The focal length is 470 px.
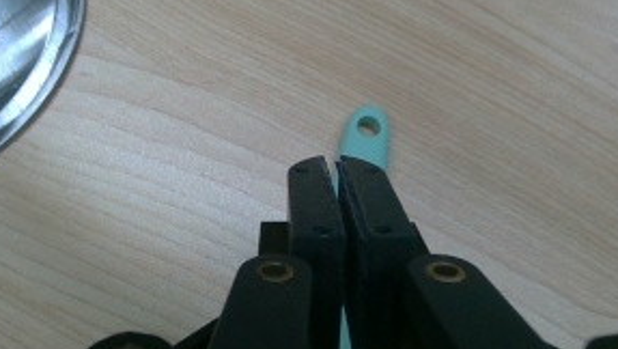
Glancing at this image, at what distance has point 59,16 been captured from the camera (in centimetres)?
16.7

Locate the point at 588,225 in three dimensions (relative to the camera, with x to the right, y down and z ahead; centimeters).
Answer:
(9.3, 1.7, 16.0)

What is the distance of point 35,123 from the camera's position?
0.158m

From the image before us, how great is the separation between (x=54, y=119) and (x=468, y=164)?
0.472 feet

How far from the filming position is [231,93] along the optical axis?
0.165m

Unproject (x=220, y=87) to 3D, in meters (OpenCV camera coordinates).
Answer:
(-0.032, -0.031, 0.166)

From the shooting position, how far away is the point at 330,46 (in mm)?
173

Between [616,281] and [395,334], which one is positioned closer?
[395,334]

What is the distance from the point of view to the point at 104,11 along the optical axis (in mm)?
172

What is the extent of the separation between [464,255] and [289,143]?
0.068 metres

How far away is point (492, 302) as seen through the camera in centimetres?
6.4

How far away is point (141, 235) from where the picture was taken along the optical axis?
0.149 metres

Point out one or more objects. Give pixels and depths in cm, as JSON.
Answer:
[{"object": "teal utensil handle", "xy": [367, 136], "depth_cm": 16.3}]

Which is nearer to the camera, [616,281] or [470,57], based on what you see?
[616,281]

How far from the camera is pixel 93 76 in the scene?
0.539ft

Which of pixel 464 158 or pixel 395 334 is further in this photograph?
pixel 464 158

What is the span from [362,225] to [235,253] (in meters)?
0.079
